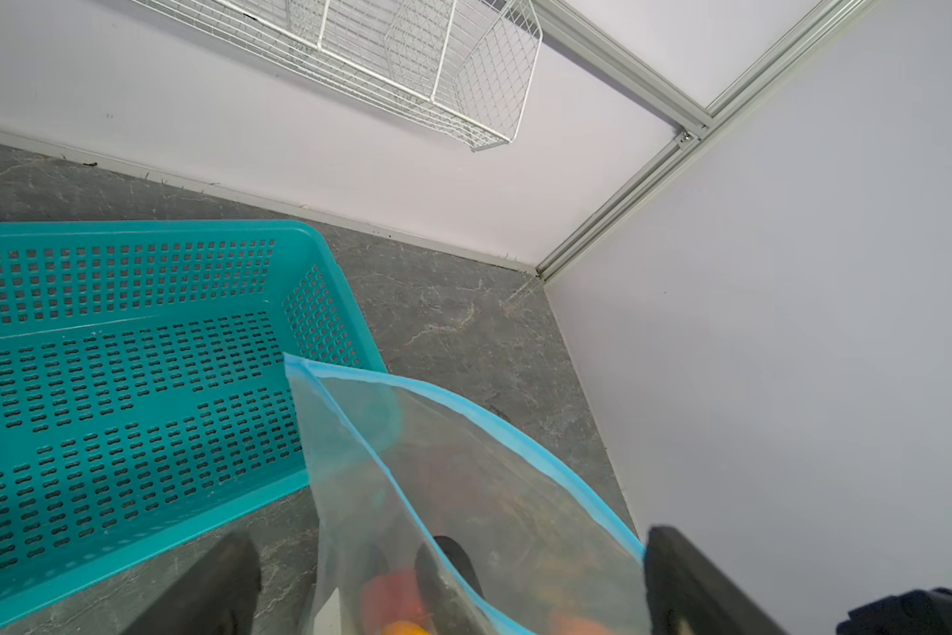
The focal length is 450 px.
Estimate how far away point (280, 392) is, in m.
0.508
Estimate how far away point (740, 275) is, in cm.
70.7
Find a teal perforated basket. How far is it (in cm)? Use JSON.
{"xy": [56, 405], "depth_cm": 39.4}
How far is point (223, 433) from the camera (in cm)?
45.2
